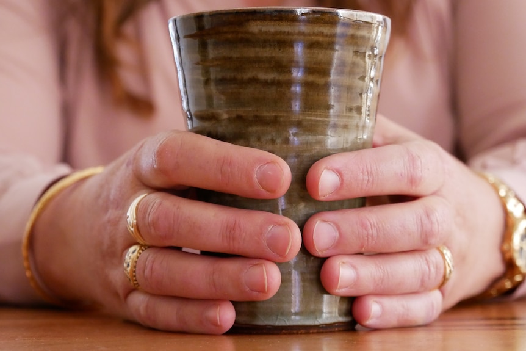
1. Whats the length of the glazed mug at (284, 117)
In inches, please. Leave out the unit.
4.2
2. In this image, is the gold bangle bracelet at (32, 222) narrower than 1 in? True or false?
False
